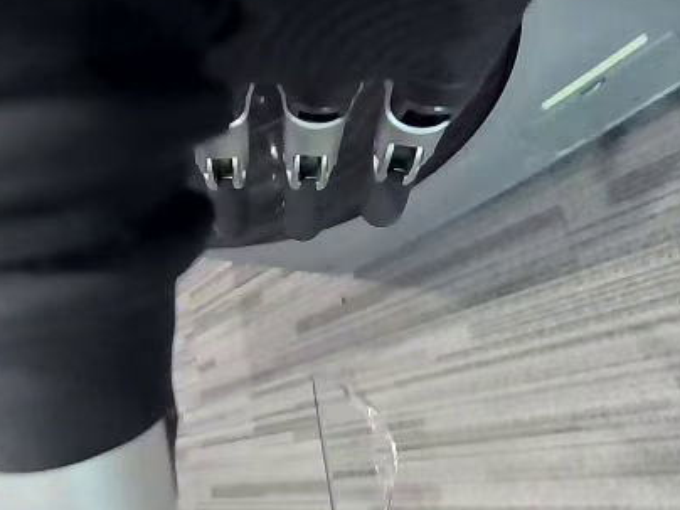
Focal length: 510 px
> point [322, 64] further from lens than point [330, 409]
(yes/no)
no
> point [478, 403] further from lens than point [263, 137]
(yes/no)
yes
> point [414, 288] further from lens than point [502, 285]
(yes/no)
yes
